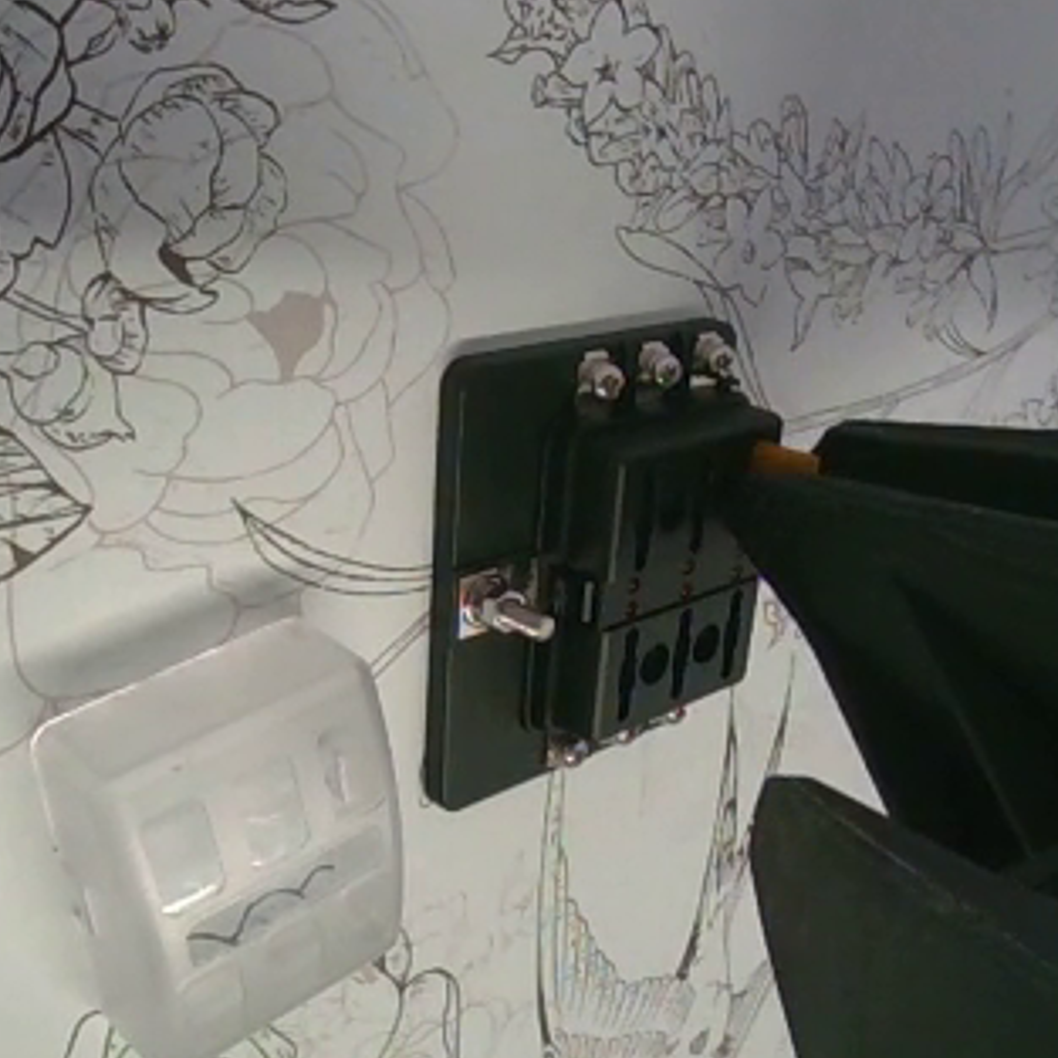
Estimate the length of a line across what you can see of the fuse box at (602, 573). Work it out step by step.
Actual size ≈ 7.6 cm
Opposite edges: (596, 747), (611, 321)
Size in the image = √((611 − 596)² + (747 − 321)²) = 426 px
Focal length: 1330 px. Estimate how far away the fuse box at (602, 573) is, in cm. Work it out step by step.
Distance = focal length × actual size / size in the image = 1330 × 7.6 / 426 = 23.7 cm
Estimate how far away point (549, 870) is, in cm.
28.5
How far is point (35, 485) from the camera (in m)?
0.178
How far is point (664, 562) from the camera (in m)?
0.234
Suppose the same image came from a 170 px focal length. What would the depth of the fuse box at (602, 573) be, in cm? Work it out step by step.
Distance = focal length × actual size / size in the image = 170 × 7.6 / 426 = 3.0 cm
